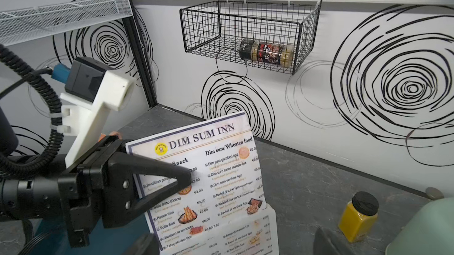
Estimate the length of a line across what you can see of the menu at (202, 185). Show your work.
Actual size ≈ 12.4 cm
Edges: (185, 126), (215, 229)
Size in pixels = √((215 - 185)² + (229 - 126)²) = 107 px
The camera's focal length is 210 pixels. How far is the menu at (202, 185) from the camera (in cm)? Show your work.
Distance from the camera = focal length × actual size / size in pixels = 210 × 12.4 / 107 = 24.3 cm
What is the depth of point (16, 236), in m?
0.479
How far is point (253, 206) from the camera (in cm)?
27.0
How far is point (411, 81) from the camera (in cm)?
45.9
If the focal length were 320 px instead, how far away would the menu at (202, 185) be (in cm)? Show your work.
Distance from the camera = focal length × actual size / size in pixels = 320 × 12.4 / 107 = 37.1 cm
